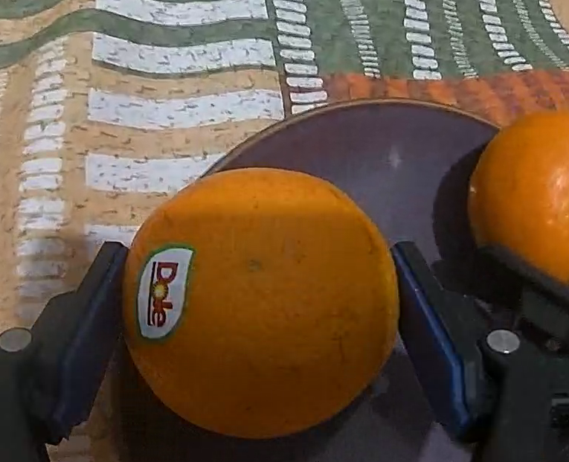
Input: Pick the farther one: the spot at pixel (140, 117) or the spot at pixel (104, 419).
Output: The spot at pixel (140, 117).
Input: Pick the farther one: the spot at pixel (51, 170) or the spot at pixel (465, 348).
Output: The spot at pixel (51, 170).
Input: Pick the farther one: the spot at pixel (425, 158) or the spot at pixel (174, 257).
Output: The spot at pixel (425, 158).
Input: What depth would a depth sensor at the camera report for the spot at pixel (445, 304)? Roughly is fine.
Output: 90 mm.
